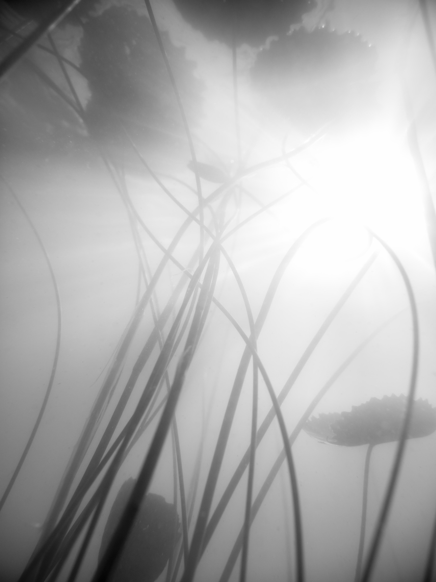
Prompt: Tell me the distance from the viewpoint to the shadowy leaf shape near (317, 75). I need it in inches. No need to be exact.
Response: About 18 inches from the camera.

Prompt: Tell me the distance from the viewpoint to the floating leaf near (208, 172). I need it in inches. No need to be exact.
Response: About 23 inches from the camera.

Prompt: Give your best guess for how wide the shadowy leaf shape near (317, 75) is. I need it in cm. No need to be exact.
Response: I'd put it at 23 centimeters.

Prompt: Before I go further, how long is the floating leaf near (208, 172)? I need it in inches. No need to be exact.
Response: That's around 4 inches.

